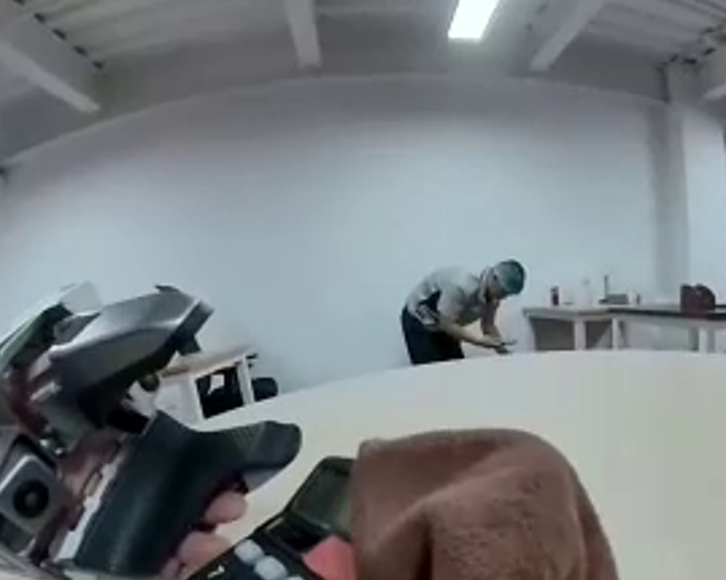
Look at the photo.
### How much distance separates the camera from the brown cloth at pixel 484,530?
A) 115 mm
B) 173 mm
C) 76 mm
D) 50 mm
C)

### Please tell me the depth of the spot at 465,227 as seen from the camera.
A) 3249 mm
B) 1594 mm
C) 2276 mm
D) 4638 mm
A)

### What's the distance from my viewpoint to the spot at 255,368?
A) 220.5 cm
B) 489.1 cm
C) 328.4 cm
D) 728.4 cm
C)

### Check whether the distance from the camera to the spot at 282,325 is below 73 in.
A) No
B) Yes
A)

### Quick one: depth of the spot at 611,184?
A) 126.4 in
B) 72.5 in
A)

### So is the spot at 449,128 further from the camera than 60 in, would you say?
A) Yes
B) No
A)

